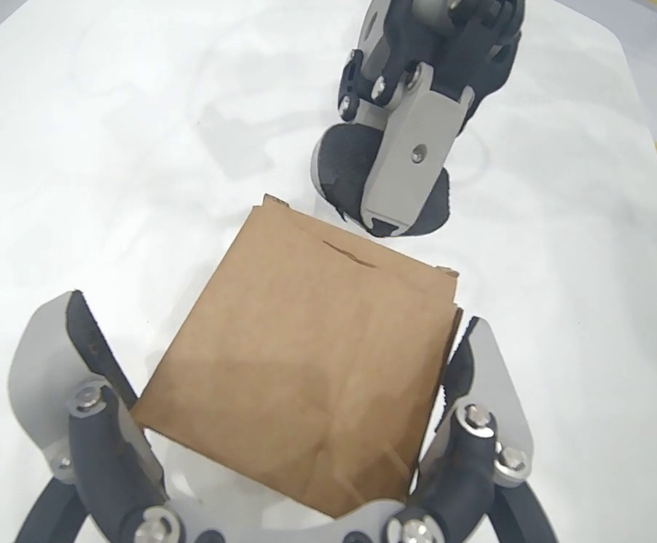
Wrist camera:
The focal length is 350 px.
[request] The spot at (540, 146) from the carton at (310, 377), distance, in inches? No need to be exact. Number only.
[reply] 13
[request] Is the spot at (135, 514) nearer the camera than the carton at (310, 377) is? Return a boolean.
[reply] true
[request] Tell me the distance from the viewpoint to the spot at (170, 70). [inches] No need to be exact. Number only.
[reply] 10
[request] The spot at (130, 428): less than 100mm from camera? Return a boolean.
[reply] true
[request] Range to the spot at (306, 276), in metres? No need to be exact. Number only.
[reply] 0.12
